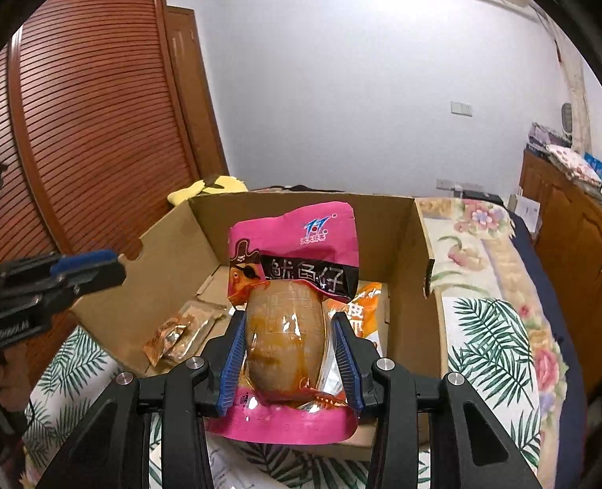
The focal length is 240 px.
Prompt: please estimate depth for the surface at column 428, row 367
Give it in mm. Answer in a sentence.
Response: The camera is separated from the surface at column 428, row 367 by 112 millimeters.

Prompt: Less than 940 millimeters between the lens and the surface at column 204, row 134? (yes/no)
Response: no

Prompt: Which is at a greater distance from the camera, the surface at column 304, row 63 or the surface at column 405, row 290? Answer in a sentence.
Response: Of the surface at column 304, row 63 and the surface at column 405, row 290, the one with the larger depth is the surface at column 304, row 63.

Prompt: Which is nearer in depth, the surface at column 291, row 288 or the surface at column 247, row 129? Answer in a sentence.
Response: Measured from the camera, the closer of the surface at column 291, row 288 and the surface at column 247, row 129 is the surface at column 291, row 288.

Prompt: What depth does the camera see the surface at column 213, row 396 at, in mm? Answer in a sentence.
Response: The camera sees the surface at column 213, row 396 at a depth of 61 millimeters.

